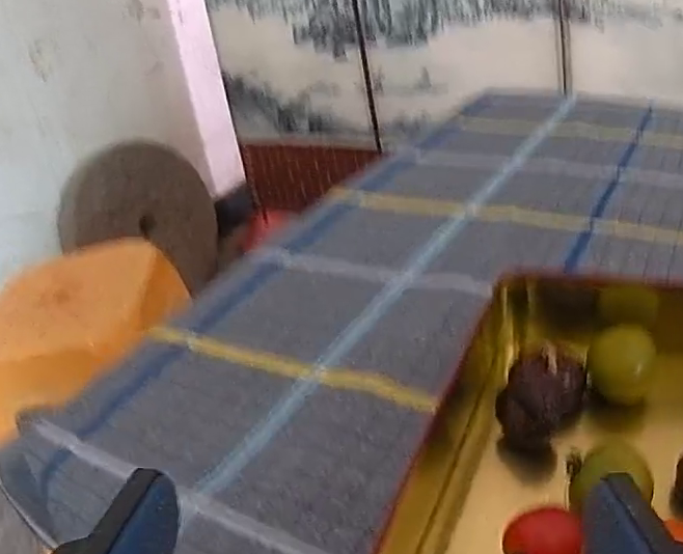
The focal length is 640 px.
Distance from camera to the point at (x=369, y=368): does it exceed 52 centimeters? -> No
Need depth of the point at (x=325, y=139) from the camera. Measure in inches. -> The point at (x=325, y=139) sits about 65.4 inches away.
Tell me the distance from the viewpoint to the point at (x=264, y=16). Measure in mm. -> Roughly 1554 millimeters.
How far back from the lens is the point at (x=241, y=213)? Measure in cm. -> That's 194.9 centimeters.
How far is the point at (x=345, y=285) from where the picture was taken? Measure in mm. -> 434 millimeters or so.
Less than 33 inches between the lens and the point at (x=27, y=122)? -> No
